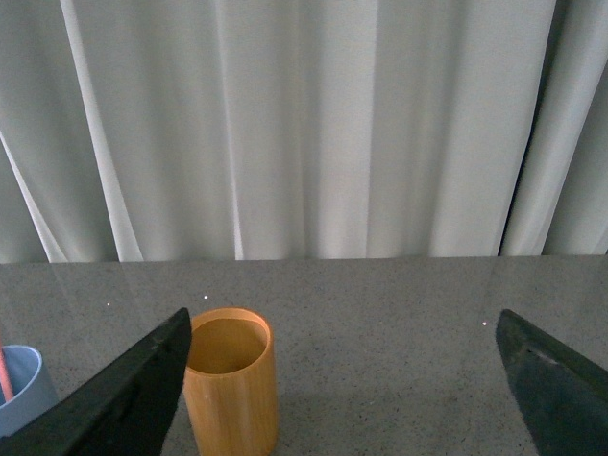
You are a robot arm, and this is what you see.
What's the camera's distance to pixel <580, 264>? 61.9 cm
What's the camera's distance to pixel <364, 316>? 52.2 cm
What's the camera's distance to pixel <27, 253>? 66.5 cm
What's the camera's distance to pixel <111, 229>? 65.9 cm
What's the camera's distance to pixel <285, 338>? 48.9 cm
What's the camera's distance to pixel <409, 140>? 56.3 cm
